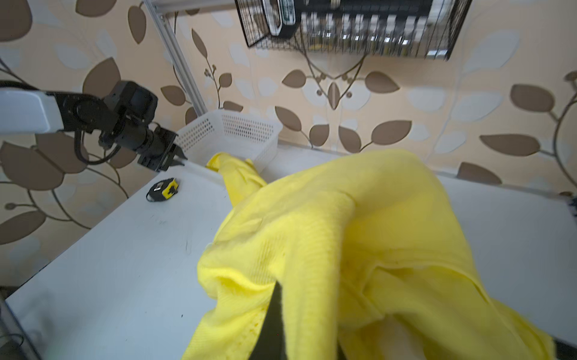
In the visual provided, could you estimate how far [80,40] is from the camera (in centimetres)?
54.1

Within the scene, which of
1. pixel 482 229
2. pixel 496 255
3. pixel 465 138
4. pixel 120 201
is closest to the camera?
pixel 496 255

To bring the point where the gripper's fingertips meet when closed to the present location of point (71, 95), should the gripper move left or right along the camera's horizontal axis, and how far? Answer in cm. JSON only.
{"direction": "left", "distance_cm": 37.8}

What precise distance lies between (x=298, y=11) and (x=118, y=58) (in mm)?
606

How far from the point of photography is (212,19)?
0.60 m

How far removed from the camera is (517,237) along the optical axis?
1.345 feet

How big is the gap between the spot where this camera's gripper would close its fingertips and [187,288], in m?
0.44

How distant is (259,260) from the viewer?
0.10 metres

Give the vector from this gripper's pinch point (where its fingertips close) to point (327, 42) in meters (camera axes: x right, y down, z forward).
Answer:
(0.058, -0.277, 0.272)

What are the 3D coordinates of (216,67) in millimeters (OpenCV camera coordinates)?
(-280, -357, 711)

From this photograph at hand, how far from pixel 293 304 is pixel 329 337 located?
0.01 m

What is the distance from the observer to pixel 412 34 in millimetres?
293

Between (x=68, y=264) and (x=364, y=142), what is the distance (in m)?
0.86

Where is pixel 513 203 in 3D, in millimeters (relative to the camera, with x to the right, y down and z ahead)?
(499, 61, 462)

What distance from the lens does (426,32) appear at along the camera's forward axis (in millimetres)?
285

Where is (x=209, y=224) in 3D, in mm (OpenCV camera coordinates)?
(-230, 123, 540)

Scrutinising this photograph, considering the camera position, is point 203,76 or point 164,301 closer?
point 164,301

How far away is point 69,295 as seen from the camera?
1.497ft

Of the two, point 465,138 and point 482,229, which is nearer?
point 482,229

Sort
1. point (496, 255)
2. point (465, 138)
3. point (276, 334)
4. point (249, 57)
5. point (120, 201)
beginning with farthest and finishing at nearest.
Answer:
point (120, 201)
point (249, 57)
point (465, 138)
point (496, 255)
point (276, 334)

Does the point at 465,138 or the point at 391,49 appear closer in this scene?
the point at 391,49

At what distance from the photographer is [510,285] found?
0.35 metres

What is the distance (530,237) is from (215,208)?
2.374ft

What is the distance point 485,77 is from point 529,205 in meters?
0.29

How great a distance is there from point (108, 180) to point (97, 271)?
0.32m

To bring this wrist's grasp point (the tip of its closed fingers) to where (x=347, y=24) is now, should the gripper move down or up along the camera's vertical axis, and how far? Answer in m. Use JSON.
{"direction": "up", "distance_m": 0.285}

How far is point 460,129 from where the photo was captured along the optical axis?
0.49 metres
